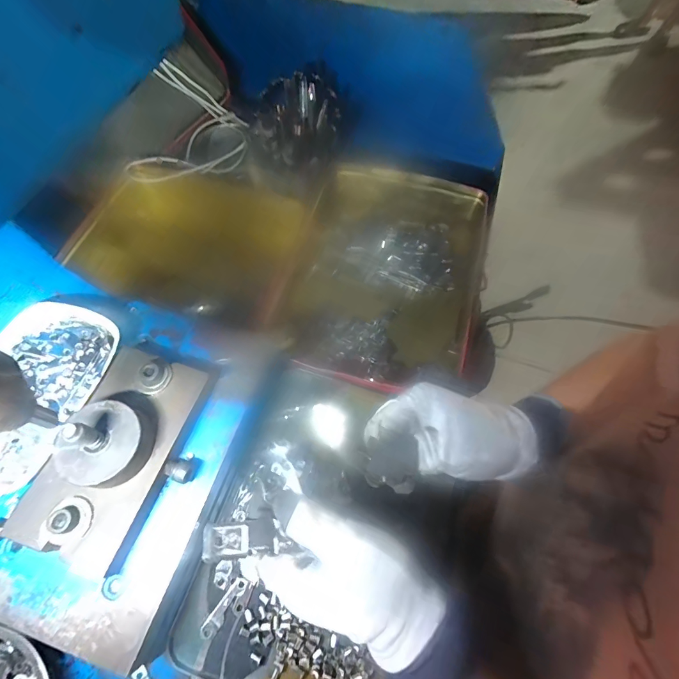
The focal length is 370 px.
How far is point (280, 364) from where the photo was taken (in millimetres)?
361

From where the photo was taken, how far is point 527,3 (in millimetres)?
1918

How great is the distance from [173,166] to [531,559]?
1.935 ft

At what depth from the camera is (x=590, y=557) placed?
215 mm

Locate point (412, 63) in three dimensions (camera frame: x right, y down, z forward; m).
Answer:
(0.091, -0.346, 0.461)

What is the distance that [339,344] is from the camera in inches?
17.38

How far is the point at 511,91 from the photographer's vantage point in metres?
1.740

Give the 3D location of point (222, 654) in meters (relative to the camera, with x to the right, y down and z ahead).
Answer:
(-0.088, 0.237, 0.277)

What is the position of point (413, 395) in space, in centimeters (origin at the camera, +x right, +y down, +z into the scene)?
(5.5, 4.1, 27.1)

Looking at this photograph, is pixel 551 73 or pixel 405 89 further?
pixel 551 73

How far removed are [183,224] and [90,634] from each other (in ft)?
1.530

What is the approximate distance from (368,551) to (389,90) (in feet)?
1.849

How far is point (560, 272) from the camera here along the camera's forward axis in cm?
180.9

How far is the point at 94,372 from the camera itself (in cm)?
29.8

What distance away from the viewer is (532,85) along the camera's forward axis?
1786 millimetres

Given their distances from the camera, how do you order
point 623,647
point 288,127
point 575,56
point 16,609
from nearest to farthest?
1. point 623,647
2. point 16,609
3. point 288,127
4. point 575,56

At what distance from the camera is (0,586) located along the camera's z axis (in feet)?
0.821

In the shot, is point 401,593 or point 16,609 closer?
point 401,593

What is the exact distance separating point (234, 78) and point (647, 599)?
2.412ft

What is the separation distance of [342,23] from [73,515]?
583 millimetres

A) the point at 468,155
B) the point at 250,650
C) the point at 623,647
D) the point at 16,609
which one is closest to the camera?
the point at 623,647

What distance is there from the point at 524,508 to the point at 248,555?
0.692 ft

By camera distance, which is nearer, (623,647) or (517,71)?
(623,647)
